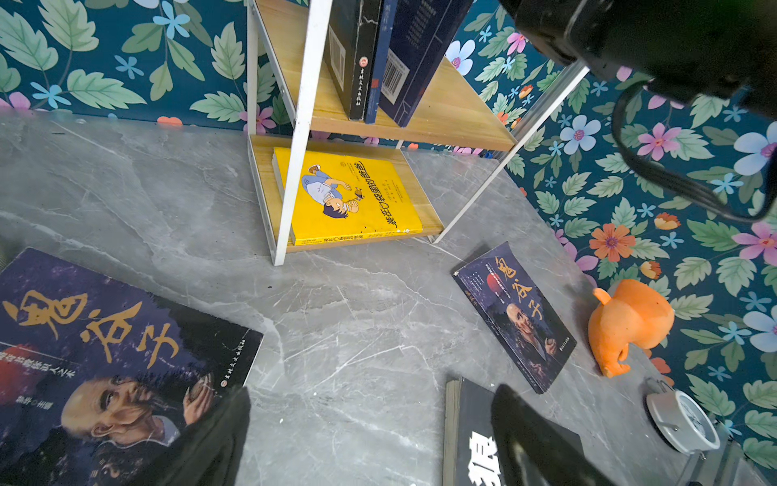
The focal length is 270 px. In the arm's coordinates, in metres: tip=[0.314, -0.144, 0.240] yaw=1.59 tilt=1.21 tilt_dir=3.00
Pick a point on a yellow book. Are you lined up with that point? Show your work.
Yellow book: at (349, 197)
Spot straight below the gripper: (278, 464)
Gap right in the picture: about 0.032 m
Gap up in the picture: about 0.295 m
Picture right, in the arm's axes = (cos(yaw), sin(yaw)) = (cos(1.59), sin(1.59)) = (-0.019, 1.000)
Picture up, in the arm's axes = (-sin(yaw), cos(yaw)) = (-1.000, -0.019)
Move = gap right * picture right + gap up * picture up = 0.032 * (-0.019, 1.000) + 0.295 * (-1.000, -0.019) = (-0.296, 0.026) m
New position = tip + move = (0.314, -0.144) + (-0.296, 0.026) = (0.018, -0.118) m
Distance to move = sqrt((-0.296)^2 + 0.026^2) = 0.297 m
Lined up (within 0.02 m)? 0.297 >= 0.02, so no
